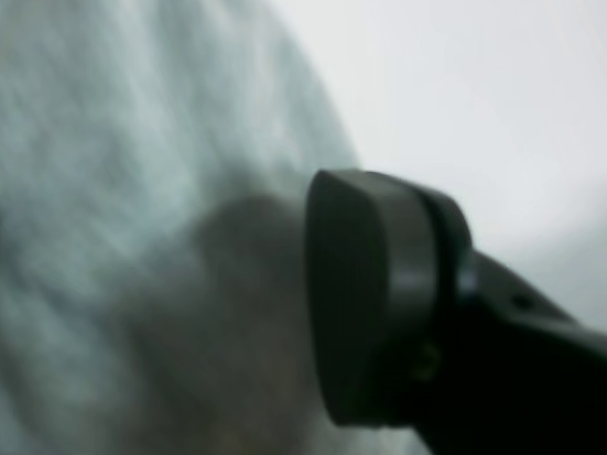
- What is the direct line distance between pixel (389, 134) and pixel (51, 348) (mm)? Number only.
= 105
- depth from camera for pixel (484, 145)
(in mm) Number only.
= 176
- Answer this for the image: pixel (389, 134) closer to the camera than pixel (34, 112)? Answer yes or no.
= No
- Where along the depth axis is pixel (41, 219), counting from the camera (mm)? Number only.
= 140
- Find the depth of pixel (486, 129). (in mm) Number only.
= 178
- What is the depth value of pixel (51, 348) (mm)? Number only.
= 137
